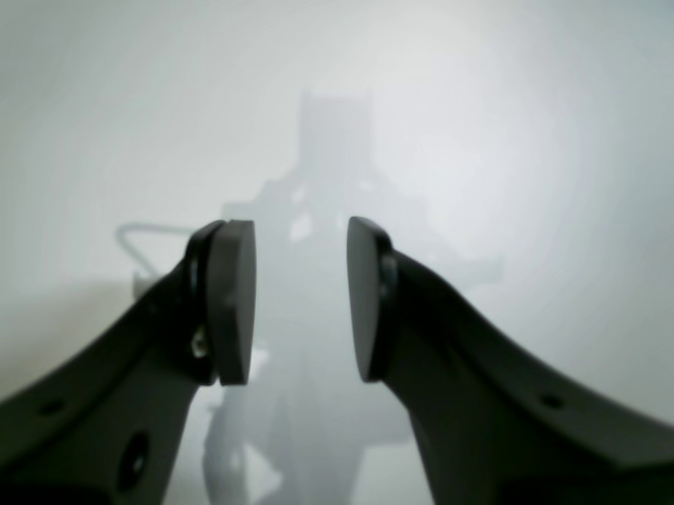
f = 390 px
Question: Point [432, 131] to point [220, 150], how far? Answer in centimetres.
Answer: 11.1 cm

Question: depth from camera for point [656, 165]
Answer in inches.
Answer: 9.5 in

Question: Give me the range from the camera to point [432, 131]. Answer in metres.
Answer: 0.209 m

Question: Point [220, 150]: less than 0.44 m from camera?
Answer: Yes

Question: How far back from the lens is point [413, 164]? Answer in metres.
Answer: 0.207 m

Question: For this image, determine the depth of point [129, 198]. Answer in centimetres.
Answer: 17.4 cm

